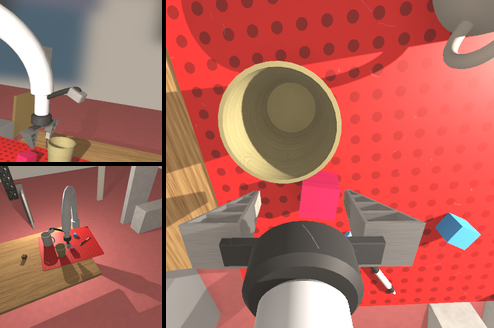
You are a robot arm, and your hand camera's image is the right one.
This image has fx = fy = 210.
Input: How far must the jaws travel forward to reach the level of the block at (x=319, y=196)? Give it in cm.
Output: 3.6 centimetres
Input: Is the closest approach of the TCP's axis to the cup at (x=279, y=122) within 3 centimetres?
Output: no
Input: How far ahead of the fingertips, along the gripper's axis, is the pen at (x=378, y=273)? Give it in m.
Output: 0.056 metres
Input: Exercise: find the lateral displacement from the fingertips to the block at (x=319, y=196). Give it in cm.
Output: right by 1.9 centimetres
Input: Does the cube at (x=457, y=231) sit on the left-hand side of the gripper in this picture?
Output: no
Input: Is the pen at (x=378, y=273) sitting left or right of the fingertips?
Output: right
